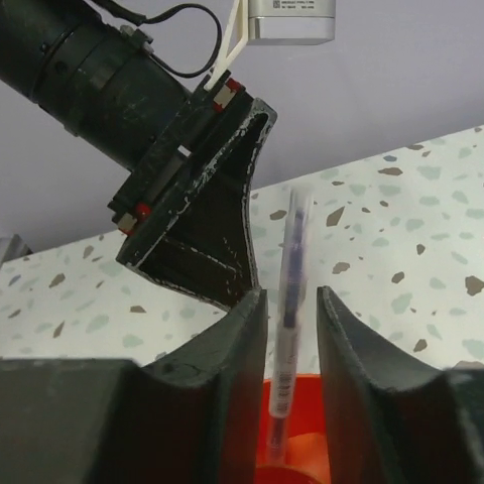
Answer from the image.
Measured at the fingertips, my distance to the round ribbed orange plastic tub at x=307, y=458 is 12 cm.
